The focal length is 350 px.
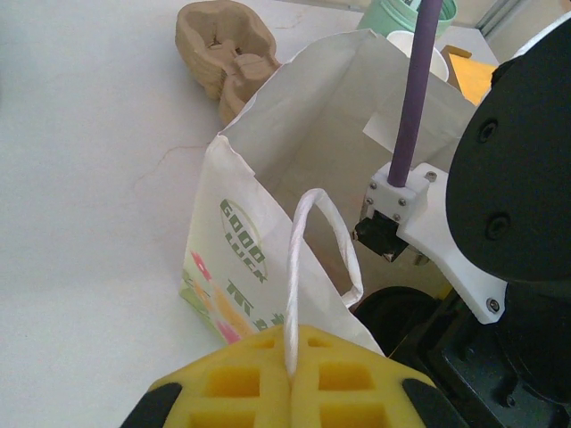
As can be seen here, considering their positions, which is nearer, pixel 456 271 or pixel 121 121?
pixel 456 271

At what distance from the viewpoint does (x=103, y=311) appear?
0.317 meters

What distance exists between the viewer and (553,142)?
2.63 inches

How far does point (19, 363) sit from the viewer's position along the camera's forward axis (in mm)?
283

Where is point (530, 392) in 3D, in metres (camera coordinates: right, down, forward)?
(0.098, 0.072, 0.139)

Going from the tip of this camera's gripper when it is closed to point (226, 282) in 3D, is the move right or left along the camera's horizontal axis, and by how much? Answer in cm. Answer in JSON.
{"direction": "left", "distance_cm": 3.4}

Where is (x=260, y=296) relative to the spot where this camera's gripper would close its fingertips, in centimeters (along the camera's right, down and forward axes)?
(-1.4, 0.4, 6.9)

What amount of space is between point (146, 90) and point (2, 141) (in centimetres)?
16.2

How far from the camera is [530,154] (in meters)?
0.071

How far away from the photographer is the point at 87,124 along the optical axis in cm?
39.0

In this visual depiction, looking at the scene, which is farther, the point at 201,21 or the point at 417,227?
the point at 201,21

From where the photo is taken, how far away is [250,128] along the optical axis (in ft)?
0.527

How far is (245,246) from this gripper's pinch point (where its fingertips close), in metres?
0.054

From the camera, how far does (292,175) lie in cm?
27.8

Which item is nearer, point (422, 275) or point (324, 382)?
point (324, 382)

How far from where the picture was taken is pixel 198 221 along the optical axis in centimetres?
16.5

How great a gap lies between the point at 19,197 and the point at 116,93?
16.3 cm

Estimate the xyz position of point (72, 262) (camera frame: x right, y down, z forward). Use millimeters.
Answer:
(-200, 46, 326)

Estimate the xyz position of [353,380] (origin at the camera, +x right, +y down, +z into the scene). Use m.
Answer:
(0.014, 0.035, 0.073)

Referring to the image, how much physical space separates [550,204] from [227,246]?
121mm

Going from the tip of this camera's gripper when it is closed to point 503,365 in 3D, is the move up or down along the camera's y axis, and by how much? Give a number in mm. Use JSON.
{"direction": "down", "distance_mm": 27}

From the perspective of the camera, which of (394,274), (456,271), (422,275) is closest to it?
(456,271)

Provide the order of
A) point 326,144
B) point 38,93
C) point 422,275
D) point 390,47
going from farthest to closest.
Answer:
point 38,93, point 422,275, point 326,144, point 390,47

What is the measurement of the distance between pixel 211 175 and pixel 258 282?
0.172 ft

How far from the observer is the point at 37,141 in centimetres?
36.3

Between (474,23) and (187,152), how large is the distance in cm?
78.1

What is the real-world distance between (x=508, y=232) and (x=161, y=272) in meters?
0.331
